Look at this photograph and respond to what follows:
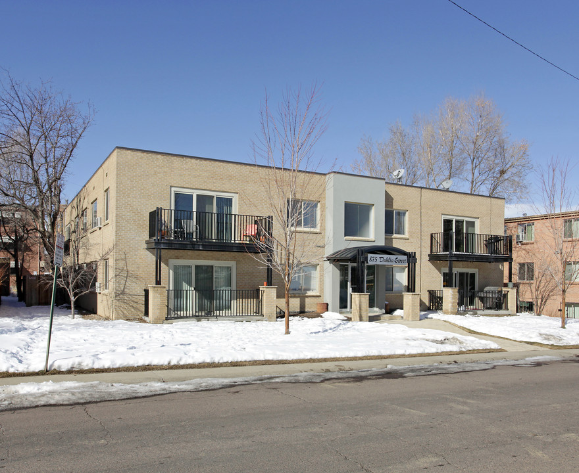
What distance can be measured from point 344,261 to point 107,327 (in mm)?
10766

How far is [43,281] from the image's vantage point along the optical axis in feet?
87.4

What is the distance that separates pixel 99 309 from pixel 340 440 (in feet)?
58.2

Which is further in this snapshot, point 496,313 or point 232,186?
point 496,313

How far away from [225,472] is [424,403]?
410 cm

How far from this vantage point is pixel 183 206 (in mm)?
19812

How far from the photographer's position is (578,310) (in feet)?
98.4

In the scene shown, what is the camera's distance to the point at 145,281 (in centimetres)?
1889

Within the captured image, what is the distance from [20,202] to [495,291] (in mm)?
25256

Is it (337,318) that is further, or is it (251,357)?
(337,318)

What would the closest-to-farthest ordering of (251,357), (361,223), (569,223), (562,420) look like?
(562,420) < (251,357) < (361,223) < (569,223)

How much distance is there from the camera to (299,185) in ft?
65.8

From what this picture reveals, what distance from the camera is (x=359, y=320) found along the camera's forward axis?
19812 mm

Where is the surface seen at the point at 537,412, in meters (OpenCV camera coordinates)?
(3.73, 2.64, 7.35)

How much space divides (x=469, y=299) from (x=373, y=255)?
29.3ft

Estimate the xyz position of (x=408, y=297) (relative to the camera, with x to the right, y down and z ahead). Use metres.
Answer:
(5.22, 2.66, 21.42)

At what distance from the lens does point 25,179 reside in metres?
30.2

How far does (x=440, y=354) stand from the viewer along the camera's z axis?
13.5m

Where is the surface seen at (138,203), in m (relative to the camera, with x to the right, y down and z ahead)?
(-5.84, -1.26, 18.95)

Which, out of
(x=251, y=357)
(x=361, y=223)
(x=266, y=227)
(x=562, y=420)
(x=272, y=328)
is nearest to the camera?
(x=562, y=420)

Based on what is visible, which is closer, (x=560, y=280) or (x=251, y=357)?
(x=251, y=357)

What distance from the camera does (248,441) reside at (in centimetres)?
578

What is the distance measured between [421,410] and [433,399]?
863 mm
